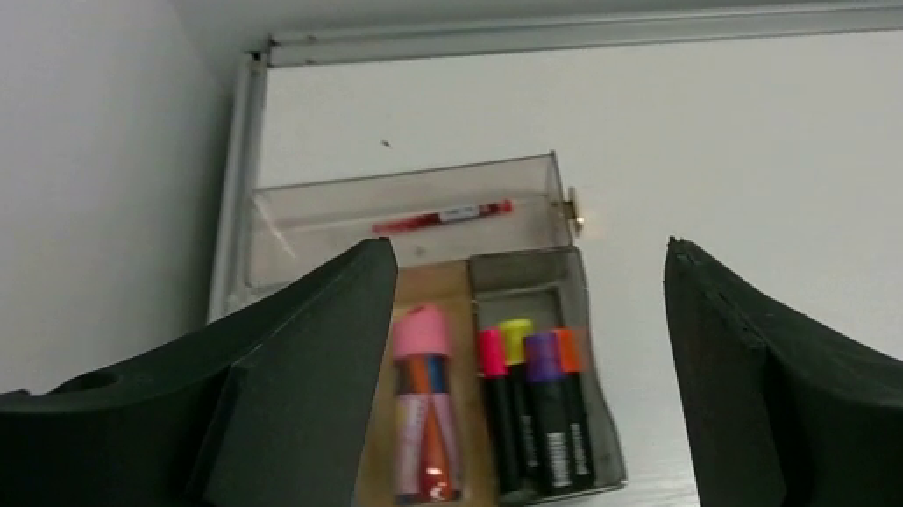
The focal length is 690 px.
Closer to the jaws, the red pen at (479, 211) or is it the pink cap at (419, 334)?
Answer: the pink cap
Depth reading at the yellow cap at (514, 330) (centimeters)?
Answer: 49.4 centimetres
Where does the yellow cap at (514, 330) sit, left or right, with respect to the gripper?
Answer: left
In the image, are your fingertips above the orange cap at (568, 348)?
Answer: yes
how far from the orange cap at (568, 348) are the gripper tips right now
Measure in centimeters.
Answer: 35.2 centimetres
